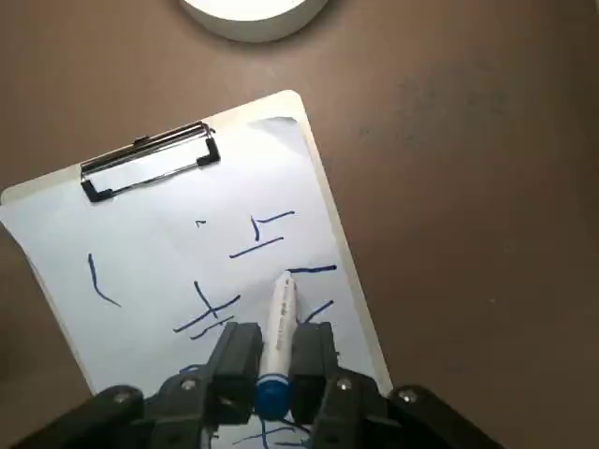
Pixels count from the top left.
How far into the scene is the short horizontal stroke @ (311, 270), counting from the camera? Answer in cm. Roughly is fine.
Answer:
roughly 26 cm
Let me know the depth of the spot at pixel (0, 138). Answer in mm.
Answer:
roughly 247 mm
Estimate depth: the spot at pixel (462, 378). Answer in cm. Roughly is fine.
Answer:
roughly 28 cm
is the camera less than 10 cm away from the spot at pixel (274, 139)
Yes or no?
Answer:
no
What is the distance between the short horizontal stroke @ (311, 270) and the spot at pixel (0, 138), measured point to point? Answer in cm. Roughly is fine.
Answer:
roughly 23 cm
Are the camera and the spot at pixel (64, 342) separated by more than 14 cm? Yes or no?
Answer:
yes
